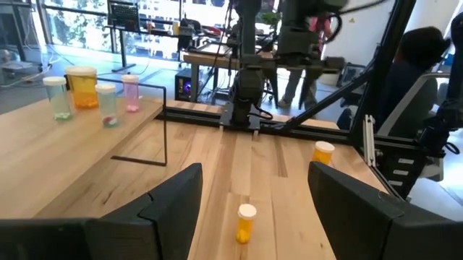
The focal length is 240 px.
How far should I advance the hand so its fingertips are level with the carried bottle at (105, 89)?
23.5 centimetres.
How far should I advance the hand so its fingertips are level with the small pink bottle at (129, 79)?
30.3 centimetres.
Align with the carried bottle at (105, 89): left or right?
Left.
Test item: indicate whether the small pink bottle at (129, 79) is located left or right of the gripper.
Left.
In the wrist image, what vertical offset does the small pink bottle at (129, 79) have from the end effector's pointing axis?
Up by 0.6 centimetres.
